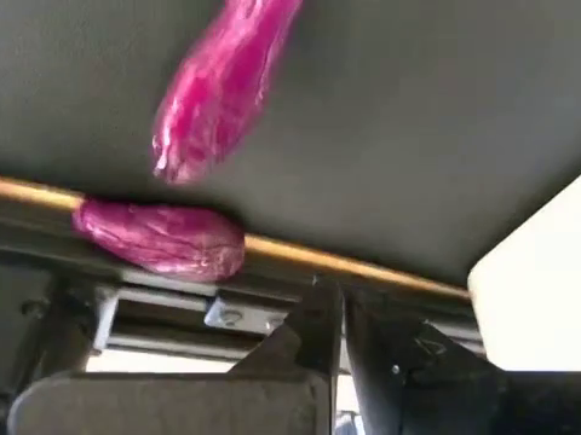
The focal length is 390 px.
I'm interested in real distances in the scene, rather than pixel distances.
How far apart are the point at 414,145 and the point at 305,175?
4.0cm

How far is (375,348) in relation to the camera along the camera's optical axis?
0.068 meters

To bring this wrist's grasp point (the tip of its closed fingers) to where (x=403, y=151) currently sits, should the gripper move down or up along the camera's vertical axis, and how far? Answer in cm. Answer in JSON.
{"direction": "up", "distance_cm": 4.4}

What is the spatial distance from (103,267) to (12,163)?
0.044 metres

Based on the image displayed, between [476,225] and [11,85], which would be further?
[476,225]

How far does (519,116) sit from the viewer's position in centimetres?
13.2

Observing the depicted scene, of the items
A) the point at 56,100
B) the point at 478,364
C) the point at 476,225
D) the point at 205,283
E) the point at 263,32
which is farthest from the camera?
the point at 476,225

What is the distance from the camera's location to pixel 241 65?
9.6 centimetres

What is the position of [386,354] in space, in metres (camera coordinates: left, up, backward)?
(-0.016, -0.022, -0.063)

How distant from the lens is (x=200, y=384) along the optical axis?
0.035 meters

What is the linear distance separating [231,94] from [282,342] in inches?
2.51

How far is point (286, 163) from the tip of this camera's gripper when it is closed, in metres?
0.052

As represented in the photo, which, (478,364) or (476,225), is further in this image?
(476,225)

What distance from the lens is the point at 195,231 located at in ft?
0.453

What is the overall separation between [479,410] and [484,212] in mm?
150

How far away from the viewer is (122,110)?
0.119 meters

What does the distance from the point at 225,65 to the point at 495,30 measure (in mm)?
76

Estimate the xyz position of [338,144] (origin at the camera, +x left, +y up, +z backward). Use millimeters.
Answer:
(-17, 25, -134)

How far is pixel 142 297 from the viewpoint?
0.151 meters

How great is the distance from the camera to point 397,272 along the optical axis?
194 mm

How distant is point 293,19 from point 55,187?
0.099 metres

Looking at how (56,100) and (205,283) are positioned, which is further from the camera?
(205,283)

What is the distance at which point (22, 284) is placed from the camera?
11.5 cm

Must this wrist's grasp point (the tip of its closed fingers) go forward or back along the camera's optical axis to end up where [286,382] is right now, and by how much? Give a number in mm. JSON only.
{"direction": "back", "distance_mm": 74}

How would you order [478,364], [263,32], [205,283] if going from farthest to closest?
1. [205,283]
2. [263,32]
3. [478,364]

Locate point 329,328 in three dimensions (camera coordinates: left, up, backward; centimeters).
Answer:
(-0.7, -2.1, -7.2)

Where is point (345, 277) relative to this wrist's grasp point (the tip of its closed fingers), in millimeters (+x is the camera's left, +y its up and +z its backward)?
(-11, -8, -73)
